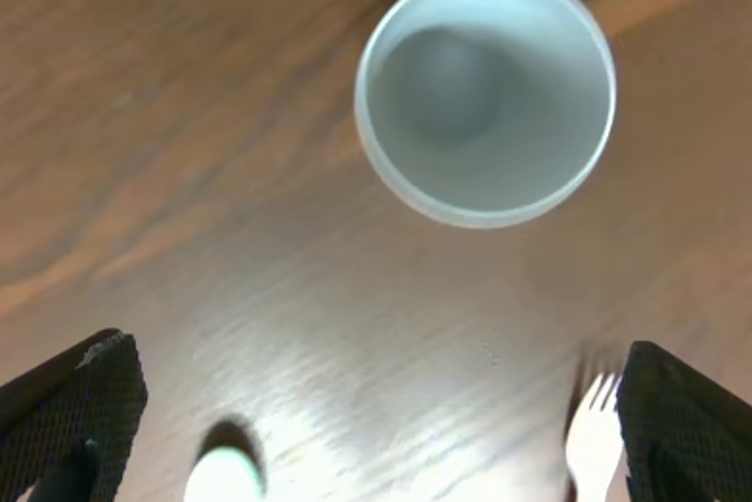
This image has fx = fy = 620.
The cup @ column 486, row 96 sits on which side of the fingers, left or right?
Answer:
right
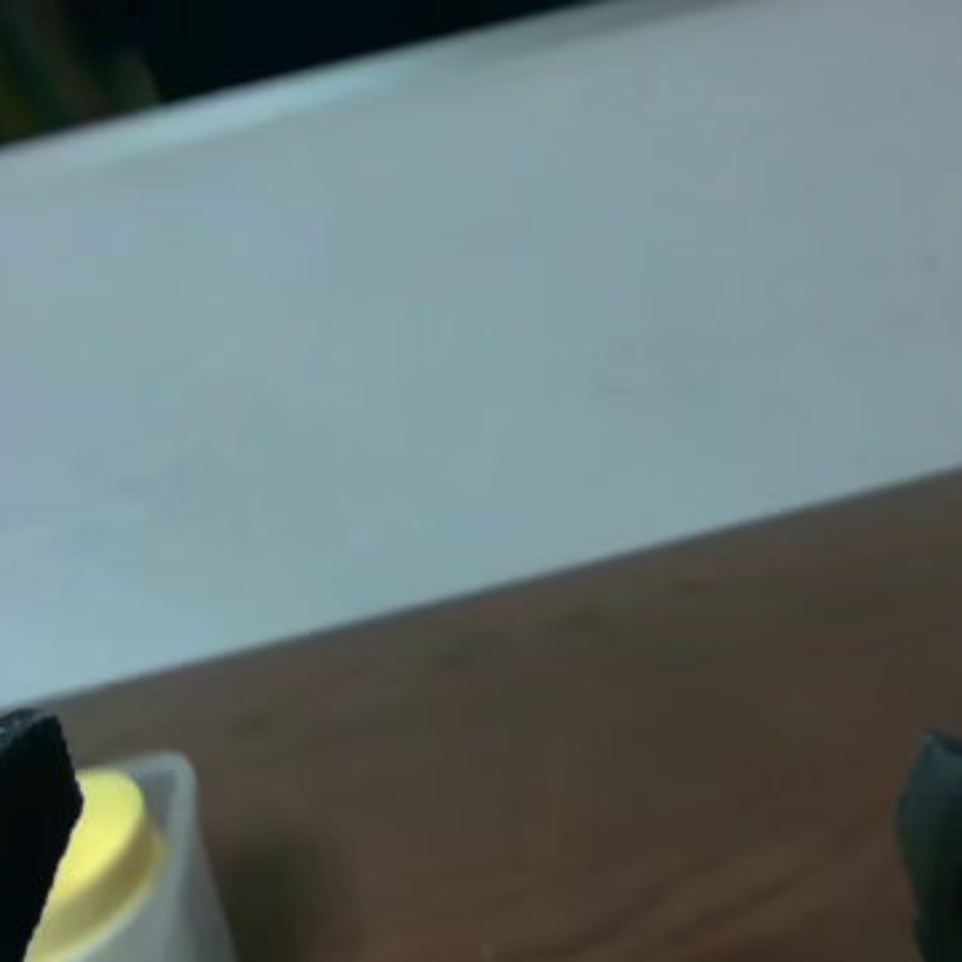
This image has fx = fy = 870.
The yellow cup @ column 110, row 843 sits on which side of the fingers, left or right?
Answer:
left
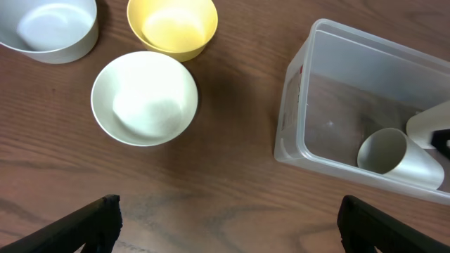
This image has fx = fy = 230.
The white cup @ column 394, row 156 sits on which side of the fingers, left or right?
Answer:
right
